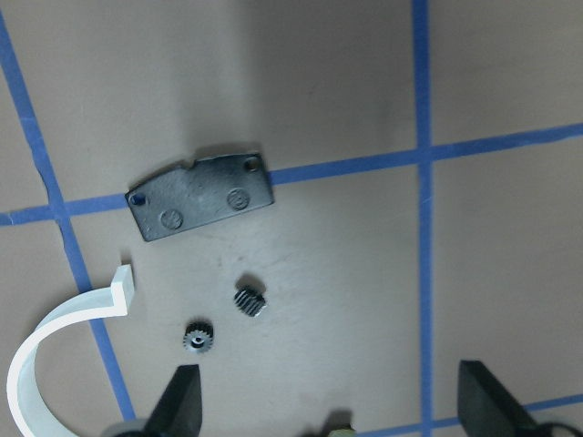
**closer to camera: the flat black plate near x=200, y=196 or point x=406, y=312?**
The flat black plate near x=200, y=196

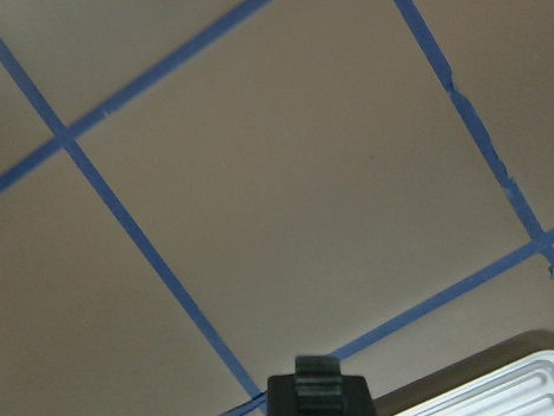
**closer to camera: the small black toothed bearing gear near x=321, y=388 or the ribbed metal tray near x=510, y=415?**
The small black toothed bearing gear

